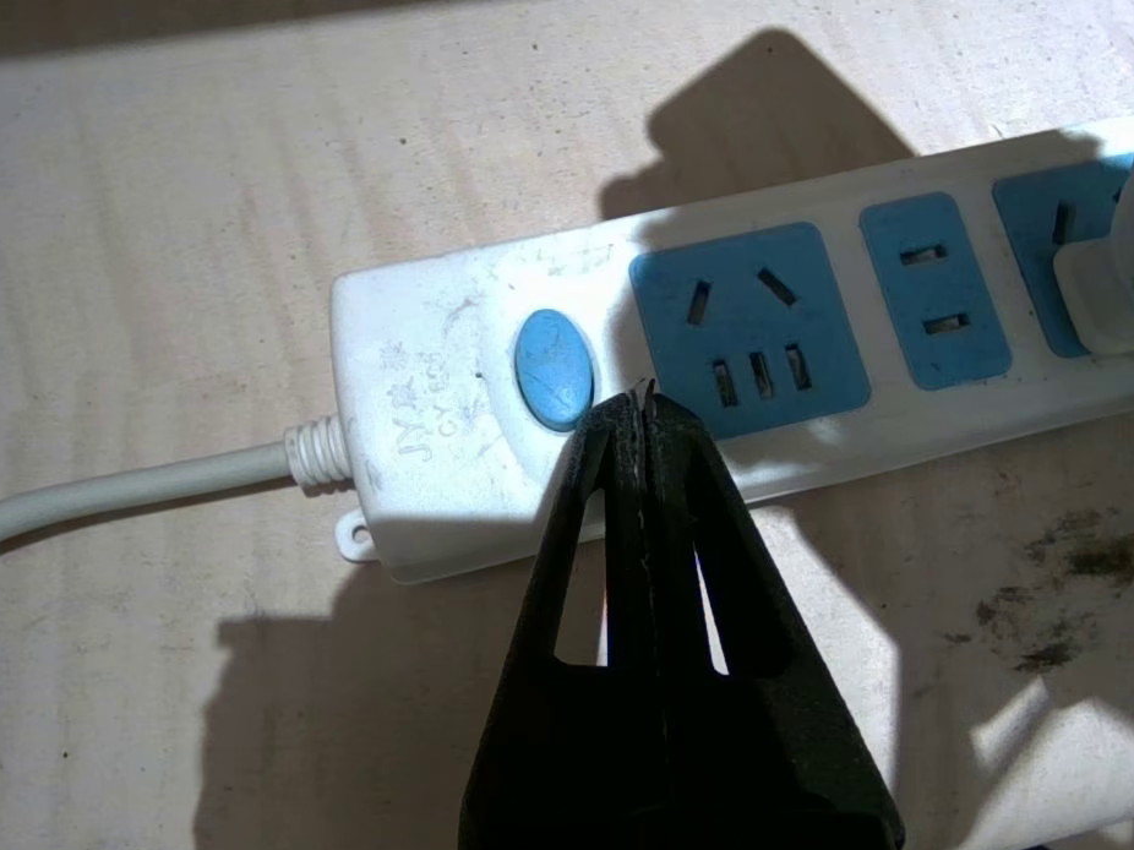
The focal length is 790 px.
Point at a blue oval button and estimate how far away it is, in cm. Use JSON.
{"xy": [554, 369], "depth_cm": 14.2}
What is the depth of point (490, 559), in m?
0.147
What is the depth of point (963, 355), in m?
0.146
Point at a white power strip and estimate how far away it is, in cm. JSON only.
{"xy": [446, 404], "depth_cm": 14.3}
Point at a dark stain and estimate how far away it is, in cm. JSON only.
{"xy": [1083, 564], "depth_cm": 17.0}
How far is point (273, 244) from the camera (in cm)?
17.6
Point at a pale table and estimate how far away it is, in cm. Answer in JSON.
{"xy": [152, 246], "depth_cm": 17.4}
